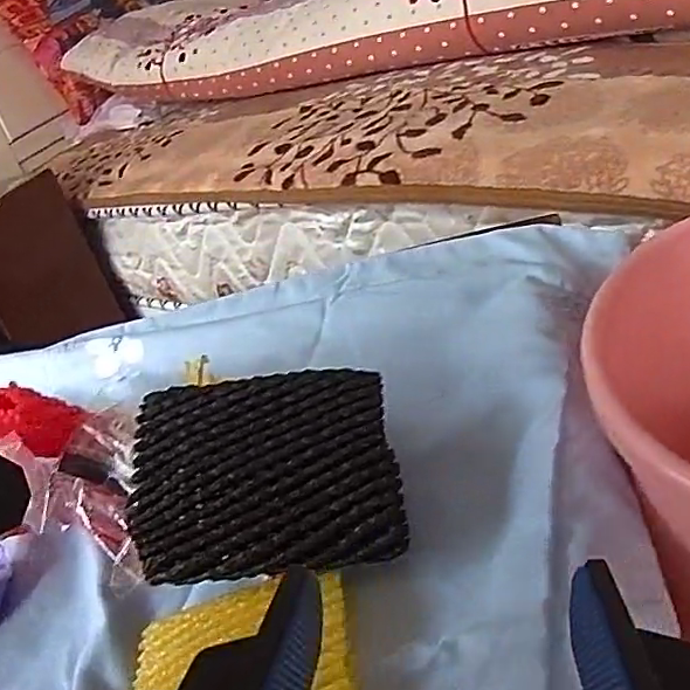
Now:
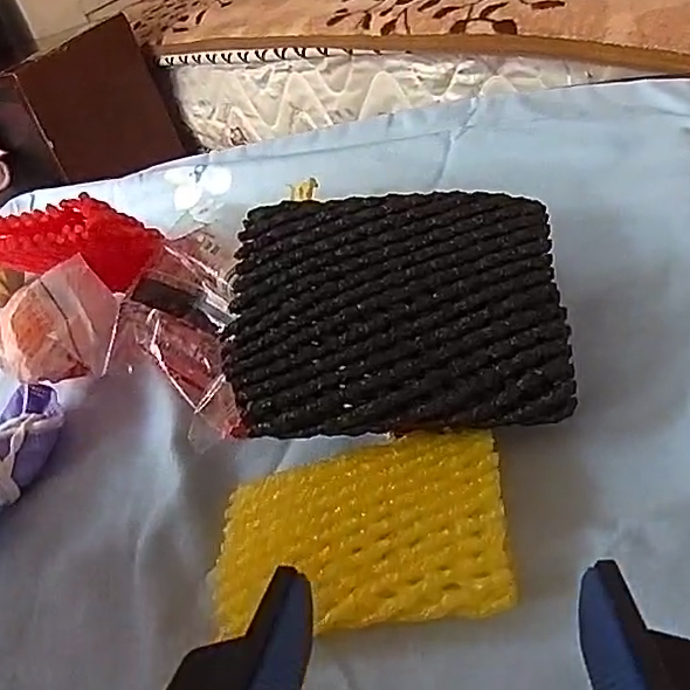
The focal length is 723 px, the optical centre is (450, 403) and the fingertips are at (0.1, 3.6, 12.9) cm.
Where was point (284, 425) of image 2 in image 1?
[177, 574]
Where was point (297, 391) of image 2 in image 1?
[185, 547]
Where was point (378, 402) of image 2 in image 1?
[247, 553]
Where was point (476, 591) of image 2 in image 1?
out of view
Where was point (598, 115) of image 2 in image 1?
[453, 271]
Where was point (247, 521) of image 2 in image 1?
[156, 651]
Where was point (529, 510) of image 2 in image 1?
[368, 631]
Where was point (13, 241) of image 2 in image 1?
out of view
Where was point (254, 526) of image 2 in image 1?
[161, 655]
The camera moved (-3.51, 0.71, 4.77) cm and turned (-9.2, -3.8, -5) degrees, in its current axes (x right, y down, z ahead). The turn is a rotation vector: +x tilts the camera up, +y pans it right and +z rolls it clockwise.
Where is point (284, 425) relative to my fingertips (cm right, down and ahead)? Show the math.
Match in image 1: (177, 574)
Lens distortion: too large to triangulate
Estimated depth ≈ 19.4 cm
Right of the camera = (x - centre x) · depth / focal length = (284 - 450) · 19.4 / 723 = -4.5 cm
Down from the camera = (y - centre y) · depth / focal length = (425 - 403) · 19.4 / 723 = 0.6 cm
From the fingertips = (right, down, depth) - fingertips = (-4.5, 0.6, 19.4) - (0.1, 3.6, 12.9) = (-4.6, -3.0, 6.5) cm
Would the fingertips close on that exact spot? no
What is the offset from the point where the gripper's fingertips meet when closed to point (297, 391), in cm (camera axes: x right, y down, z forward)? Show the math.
Match in image 1: (185, 547)
Lens distortion: too large to triangulate
Estimated depth ≈ 19.5 cm
Right of the camera = (x - centre x) · depth / focal length = (297 - 450) · 19.5 / 723 = -4.1 cm
Down from the camera = (y - centre y) · depth / focal length = (391 - 403) · 19.5 / 723 = -0.3 cm
From the fingertips = (right, down, depth) - fingertips = (-4.1, -0.3, 19.5) - (0.1, 3.6, 12.9) = (-4.2, -3.9, 6.6) cm
Would the fingertips close on that exact spot? no
